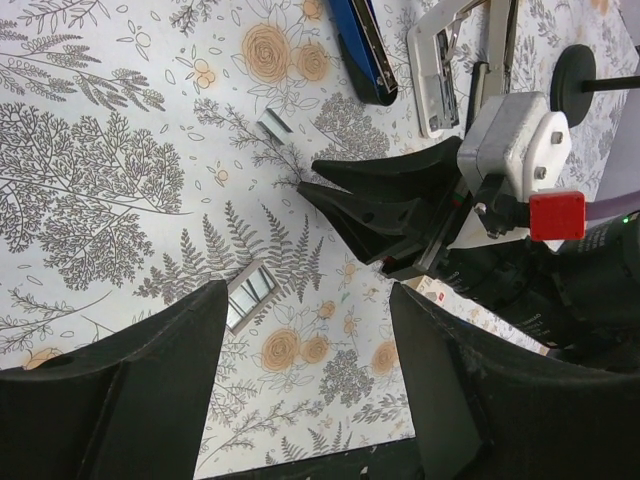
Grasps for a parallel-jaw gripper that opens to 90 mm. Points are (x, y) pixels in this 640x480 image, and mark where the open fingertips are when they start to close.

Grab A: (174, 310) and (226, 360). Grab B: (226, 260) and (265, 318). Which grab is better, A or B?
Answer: B

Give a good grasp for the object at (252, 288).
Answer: [[222, 273], [261, 315]]

